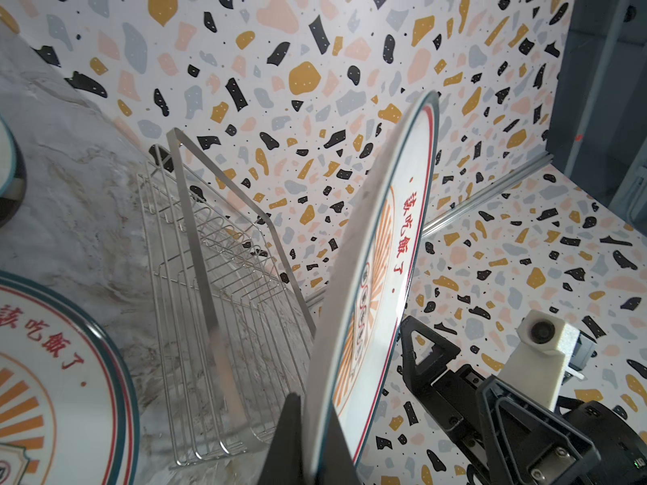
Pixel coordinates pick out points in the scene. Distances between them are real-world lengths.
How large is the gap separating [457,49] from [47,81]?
2.481ft

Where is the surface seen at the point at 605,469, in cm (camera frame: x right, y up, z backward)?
(23.5, -17.7, -23.5)

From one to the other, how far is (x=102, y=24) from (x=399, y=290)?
21.84 inches

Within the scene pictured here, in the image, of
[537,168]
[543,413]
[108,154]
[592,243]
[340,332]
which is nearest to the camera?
[340,332]

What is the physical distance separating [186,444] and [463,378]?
299 millimetres

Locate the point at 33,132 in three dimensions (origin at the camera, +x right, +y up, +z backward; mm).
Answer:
(-335, 119, -297)

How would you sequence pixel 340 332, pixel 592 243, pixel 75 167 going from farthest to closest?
pixel 592 243, pixel 75 167, pixel 340 332

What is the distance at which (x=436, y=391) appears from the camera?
28.1 cm

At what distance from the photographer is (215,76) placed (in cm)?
50.1

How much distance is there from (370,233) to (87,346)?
0.816 feet

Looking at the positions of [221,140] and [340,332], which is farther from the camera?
[221,140]

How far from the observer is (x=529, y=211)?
3.056 ft

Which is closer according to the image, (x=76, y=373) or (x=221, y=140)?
(x=76, y=373)

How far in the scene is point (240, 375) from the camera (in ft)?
1.373

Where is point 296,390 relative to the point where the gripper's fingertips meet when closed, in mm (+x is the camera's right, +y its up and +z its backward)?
(-53, -244, -478)

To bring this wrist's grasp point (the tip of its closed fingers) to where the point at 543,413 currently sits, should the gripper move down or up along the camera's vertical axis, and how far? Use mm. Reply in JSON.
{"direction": "down", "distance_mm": 53}

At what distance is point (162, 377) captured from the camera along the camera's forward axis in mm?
286

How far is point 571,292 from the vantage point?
79.2cm

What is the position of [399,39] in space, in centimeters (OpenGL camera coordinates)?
(15.2, 38.5, -58.5)

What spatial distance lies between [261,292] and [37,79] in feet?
1.645

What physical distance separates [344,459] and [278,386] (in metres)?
0.500

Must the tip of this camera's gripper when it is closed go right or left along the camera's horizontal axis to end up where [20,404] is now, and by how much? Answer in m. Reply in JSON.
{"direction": "left", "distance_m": 0.186}

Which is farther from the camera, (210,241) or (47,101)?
(210,241)

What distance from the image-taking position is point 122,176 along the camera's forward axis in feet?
1.315

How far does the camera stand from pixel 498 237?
92.5cm

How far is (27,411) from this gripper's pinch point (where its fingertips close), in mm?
199

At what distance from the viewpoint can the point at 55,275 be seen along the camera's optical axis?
0.237 meters
